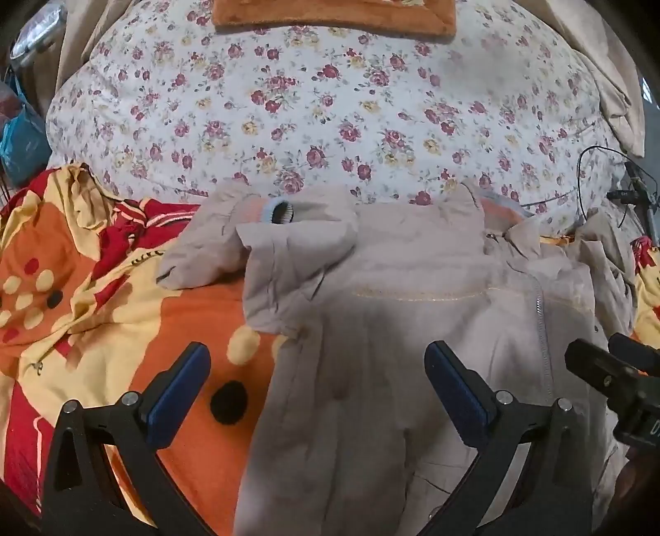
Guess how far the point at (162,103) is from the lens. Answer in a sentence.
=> Along the camera's viewing axis, the point at (162,103) is 297 millimeters out.
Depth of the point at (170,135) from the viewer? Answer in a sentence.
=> Relative to the camera, the point at (170,135) sits at a depth of 304 millimeters.
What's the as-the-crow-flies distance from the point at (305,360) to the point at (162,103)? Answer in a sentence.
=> From the point at (305,360) to the point at (162,103) it is 441 millimeters.
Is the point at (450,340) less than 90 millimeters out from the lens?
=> no
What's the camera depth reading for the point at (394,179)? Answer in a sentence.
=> In camera coordinates, the point at (394,179) has a depth of 311 millimeters.
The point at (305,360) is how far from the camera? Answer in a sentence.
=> The photo places the point at (305,360) at a depth of 149 millimeters.
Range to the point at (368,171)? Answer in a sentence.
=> The camera is separated from the point at (368,171) by 308 millimeters.
